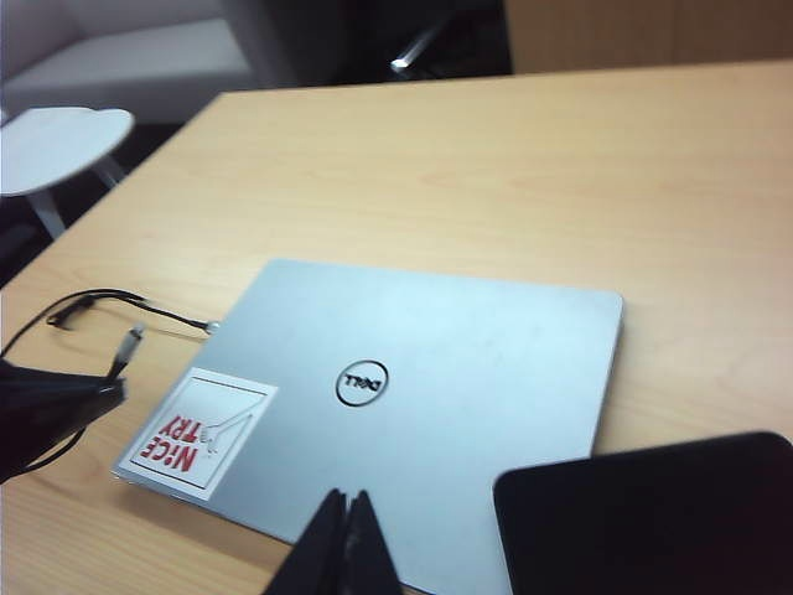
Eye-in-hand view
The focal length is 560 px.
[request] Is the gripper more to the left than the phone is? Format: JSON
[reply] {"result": true}
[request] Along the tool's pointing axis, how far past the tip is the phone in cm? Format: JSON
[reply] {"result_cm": 12.9}
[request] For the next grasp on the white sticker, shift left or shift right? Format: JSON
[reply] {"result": "left"}
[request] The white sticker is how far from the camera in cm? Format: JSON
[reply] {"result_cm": 40.3}
